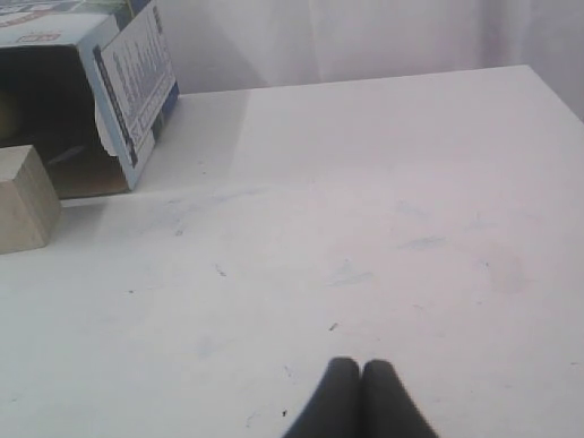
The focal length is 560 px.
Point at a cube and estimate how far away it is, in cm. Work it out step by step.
Position in the image: (22, 200)
Edge pixels: (30, 145), (30, 249)
Apparent span = 249 - 145 = 104 px
True span ≈ 7.1 cm
Depth = focal length * true span / apparent span = 560 * 7.1 / 104 = 38.2 cm
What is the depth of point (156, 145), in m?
0.50
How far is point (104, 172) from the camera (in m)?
0.42
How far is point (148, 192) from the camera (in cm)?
43.2
